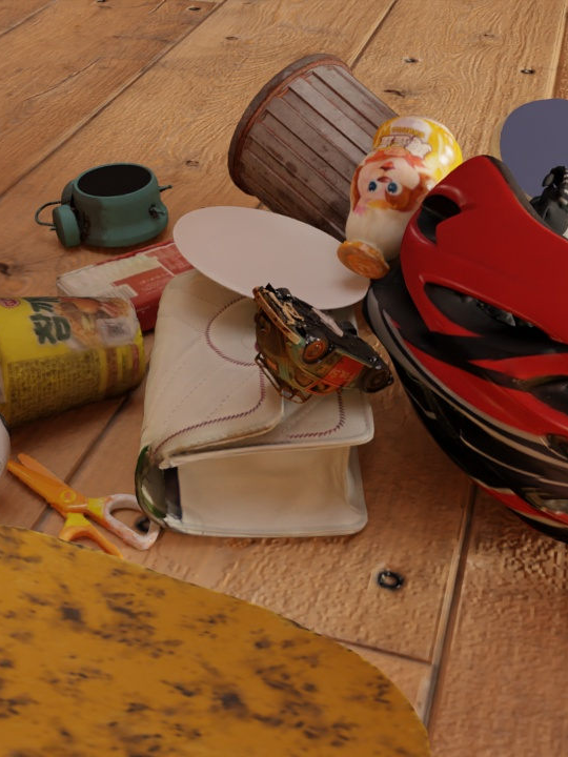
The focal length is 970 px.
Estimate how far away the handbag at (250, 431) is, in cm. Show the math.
Edge pixels: (199, 272), (201, 536)
True span ≈ 17.1 cm
Apparent span = √((201 − 199)² + (536 − 272)²) = 264 px
Depth = focal length × true span / apparent span = 970 × 17.1 / 264 = 62.8 cm
